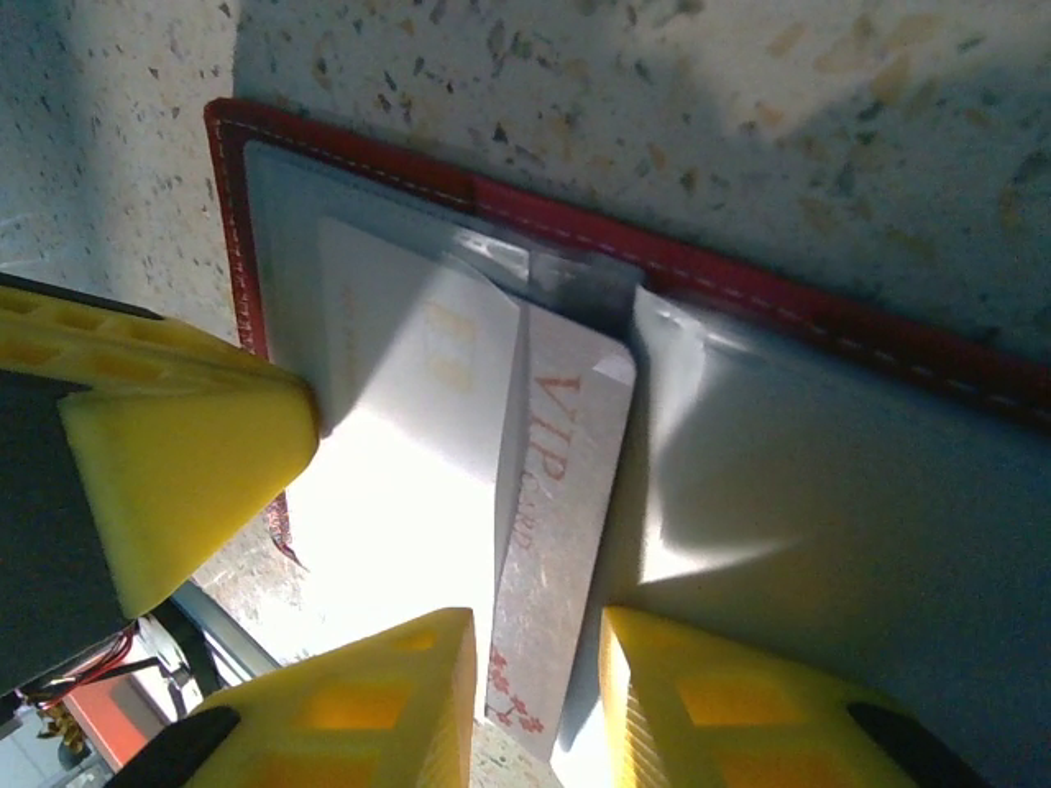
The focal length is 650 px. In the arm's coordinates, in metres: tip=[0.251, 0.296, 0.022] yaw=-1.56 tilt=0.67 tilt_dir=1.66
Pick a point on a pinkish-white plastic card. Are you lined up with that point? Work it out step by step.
Pinkish-white plastic card: pixel (559, 445)
Where the gripper would land if it went straight down: (558, 618)
Error right in the picture ≈ 0.000 m
Error up in the picture ≈ 0.030 m
Picture right, in the arm's axes = (cos(yaw), sin(yaw)) = (cos(-1.56), sin(-1.56)) = (0.011, -1.000)
Picture up, in the arm's axes = (-sin(yaw), cos(yaw)) = (1.000, 0.011)
Move = error right × picture right + error up × picture up = 0.000 × (0.011, -1.000) + 0.030 × (1.000, 0.011) = (0.030, 0.000) m
New position = tip + move = (0.251, 0.296) + (0.030, 0.000) = (0.281, 0.296) m
Length of the move = √(0.030² + 0.000²) = 0.030 m
Lined up (within 0.02 m)? 0.030 ≥ 0.02, so no
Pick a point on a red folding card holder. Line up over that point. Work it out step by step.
Red folding card holder: pixel (739, 288)
Where the gripper would land if it went straight down: (558, 618)
Error right in the picture ≈ 0.019 m
Error up in the picture ≈ 0.054 m
Picture right, in the arm's axes = (cos(yaw), sin(yaw)) = (cos(-1.56), sin(-1.56)) = (0.011, -1.000)
Picture up, in the arm's axes = (-sin(yaw), cos(yaw)) = (1.000, 0.011)
Move = error right × picture right + error up × picture up = 0.019 × (0.011, -1.000) + 0.054 × (1.000, 0.011) = (0.054, -0.018) m
New position = tip + move = (0.251, 0.296) + (0.054, -0.018) = (0.305, 0.278) m
Length of the move = √(0.054² + (-0.018)²) = 0.057 m
Lined up already (within 0.02 m)? 0.057 ≥ 0.02, so no
